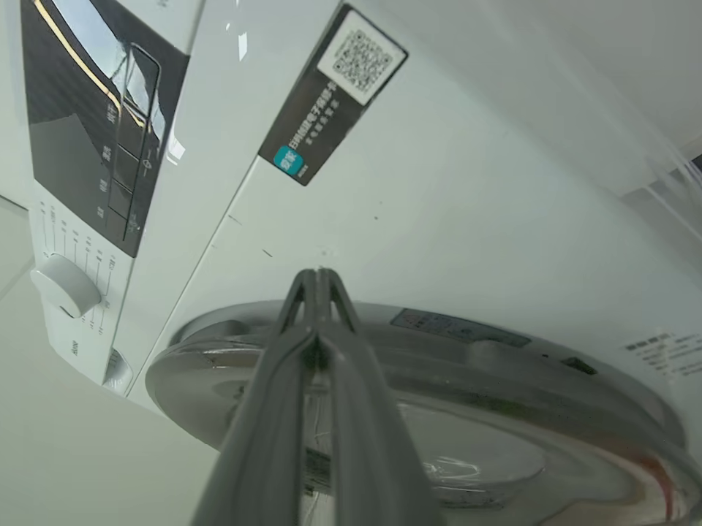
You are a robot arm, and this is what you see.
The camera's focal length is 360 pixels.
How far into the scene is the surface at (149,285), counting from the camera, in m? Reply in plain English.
0.257 metres, roughly.
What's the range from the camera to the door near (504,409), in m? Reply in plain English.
I'd say 0.194 metres.
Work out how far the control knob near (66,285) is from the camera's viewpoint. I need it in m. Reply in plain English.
About 0.275 metres.
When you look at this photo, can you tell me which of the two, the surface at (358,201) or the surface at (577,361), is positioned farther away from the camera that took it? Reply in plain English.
It would be the surface at (577,361).
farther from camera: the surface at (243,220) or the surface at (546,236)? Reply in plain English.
Probably the surface at (243,220).
